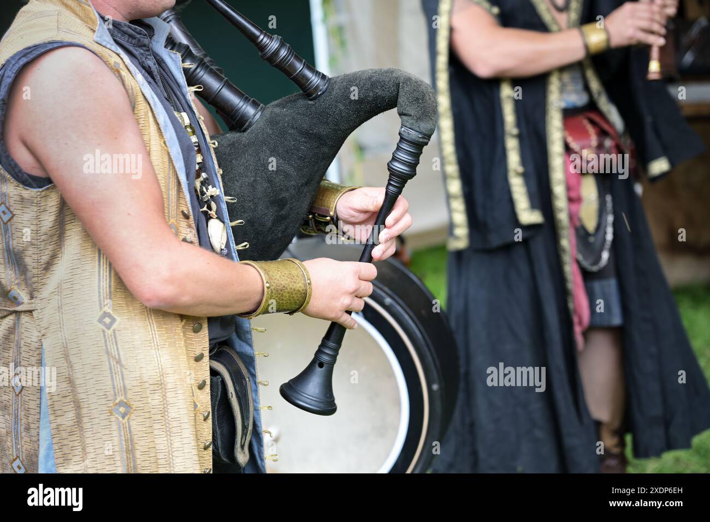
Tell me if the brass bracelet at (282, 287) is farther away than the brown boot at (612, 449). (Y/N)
N
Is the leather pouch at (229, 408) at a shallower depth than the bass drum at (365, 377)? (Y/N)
Y
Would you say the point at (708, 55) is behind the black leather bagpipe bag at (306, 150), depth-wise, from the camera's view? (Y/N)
Y
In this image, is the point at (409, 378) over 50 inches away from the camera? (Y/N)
Y
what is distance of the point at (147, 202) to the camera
158.2 centimetres
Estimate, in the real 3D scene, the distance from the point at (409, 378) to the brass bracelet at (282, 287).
54.5 centimetres
